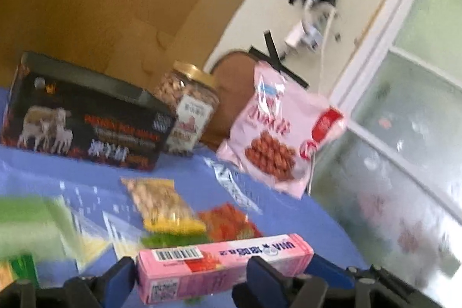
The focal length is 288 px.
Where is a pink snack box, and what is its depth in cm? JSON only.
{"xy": [224, 264], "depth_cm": 15.2}
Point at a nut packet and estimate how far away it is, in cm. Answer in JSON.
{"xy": [162, 204], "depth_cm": 28.2}
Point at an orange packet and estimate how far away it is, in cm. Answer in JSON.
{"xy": [228, 224], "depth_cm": 34.5}
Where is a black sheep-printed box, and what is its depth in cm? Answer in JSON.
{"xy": [85, 127], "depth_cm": 29.4}
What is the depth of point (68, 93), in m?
0.261
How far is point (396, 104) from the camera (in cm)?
61.8
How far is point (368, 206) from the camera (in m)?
0.661
